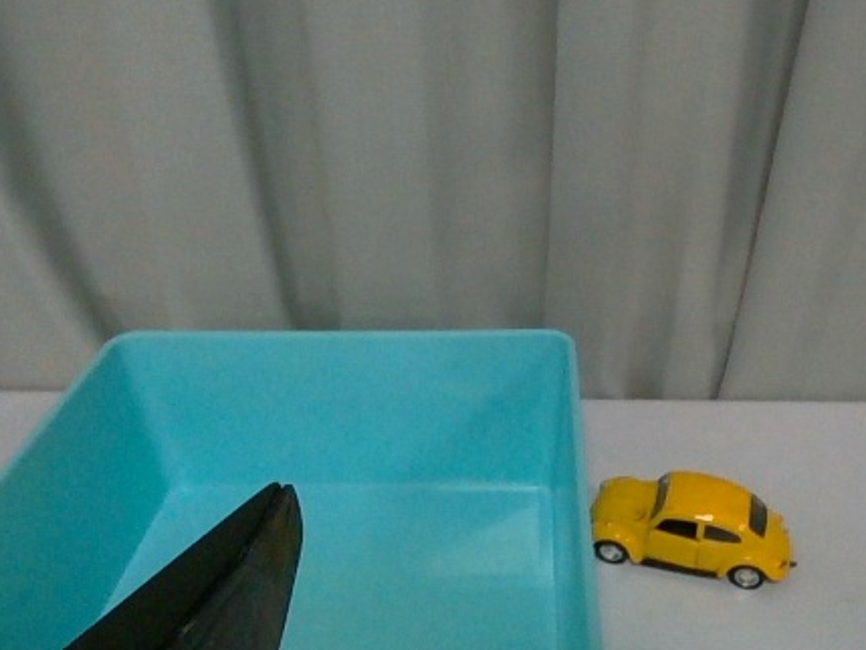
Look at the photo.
[request] Break down the path from the hand to the toy at pixel x=693, y=521 into its three gripper-frame parts. (in inches) A rough figure will do.
[reply] Right 3 in, then down 9 in, then forward 9 in.
